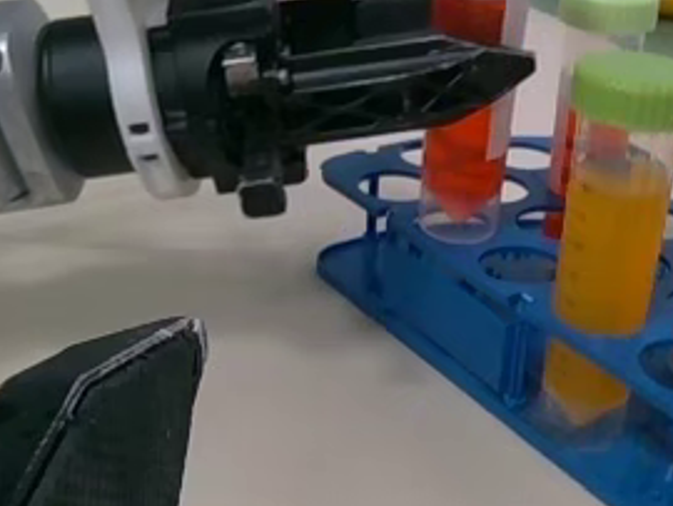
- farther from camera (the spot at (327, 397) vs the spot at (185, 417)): spot at (327, 397)
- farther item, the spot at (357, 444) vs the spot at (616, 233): spot at (357, 444)
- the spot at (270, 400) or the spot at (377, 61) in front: spot at (377, 61)
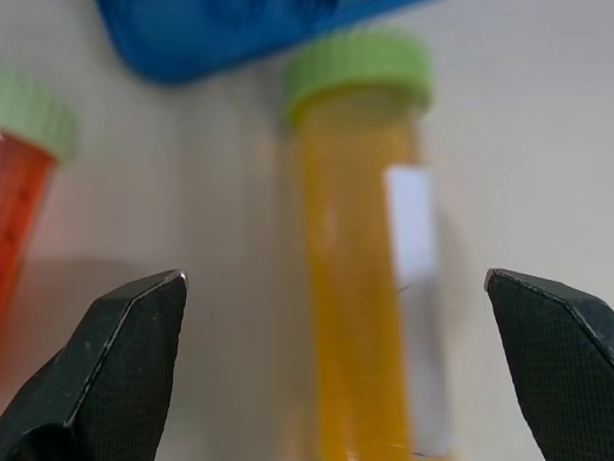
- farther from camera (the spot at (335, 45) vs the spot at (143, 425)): spot at (335, 45)
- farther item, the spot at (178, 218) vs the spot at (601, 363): spot at (178, 218)
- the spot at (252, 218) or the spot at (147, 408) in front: spot at (147, 408)
